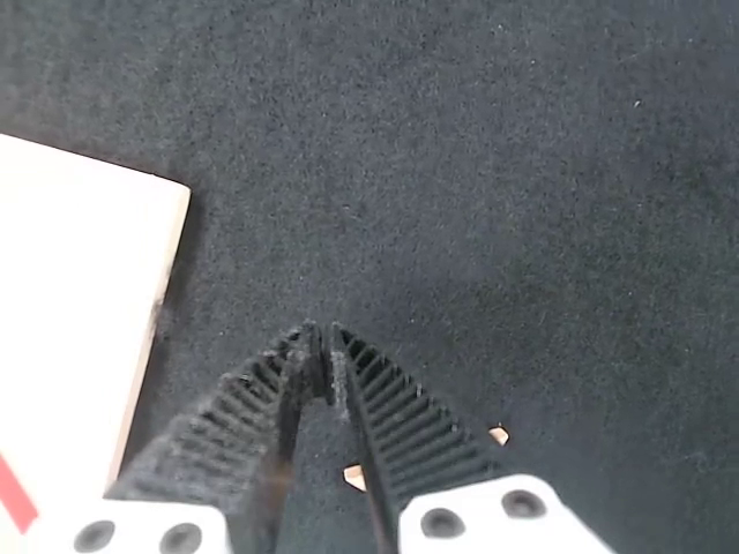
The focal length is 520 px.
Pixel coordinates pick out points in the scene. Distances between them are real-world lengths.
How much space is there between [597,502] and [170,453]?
13.1cm

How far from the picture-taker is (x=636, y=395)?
16.0cm

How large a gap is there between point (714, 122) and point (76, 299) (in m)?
0.20

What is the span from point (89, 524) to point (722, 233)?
180mm

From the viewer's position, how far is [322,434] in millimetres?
153

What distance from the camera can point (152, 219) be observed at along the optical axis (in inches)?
5.84

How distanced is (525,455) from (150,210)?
0.429ft

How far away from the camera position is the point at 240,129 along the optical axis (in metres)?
0.15

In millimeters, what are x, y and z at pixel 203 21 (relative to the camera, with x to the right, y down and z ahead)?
(-46, -72, 152)

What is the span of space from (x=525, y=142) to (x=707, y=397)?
0.10 meters

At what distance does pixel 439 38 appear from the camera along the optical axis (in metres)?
0.16

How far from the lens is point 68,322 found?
0.484 ft

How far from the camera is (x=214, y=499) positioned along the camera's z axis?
0.261ft

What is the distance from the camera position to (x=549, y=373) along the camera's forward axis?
0.16m

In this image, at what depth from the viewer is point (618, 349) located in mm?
160

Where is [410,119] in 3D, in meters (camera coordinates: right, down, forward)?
(0.014, -0.044, 0.156)

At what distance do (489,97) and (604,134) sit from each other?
37 millimetres

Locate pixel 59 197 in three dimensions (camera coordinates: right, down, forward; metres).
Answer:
(-0.085, -0.020, 0.148)
